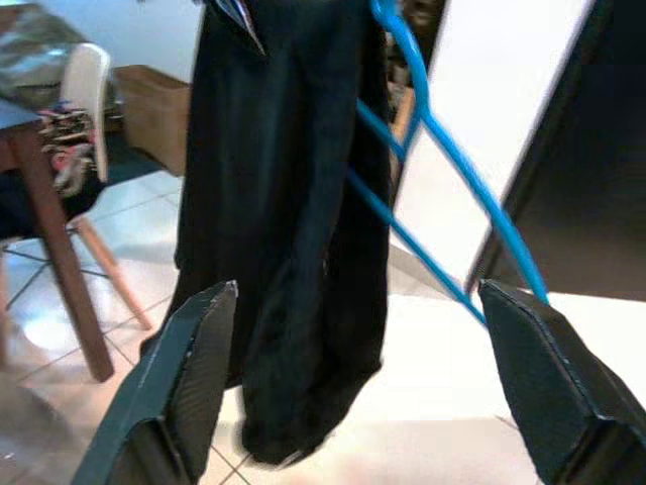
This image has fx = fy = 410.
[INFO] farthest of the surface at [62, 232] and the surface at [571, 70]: the surface at [571, 70]
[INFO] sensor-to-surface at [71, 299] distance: 90 cm
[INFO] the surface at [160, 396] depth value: 7 cm
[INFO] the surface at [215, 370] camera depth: 9 cm
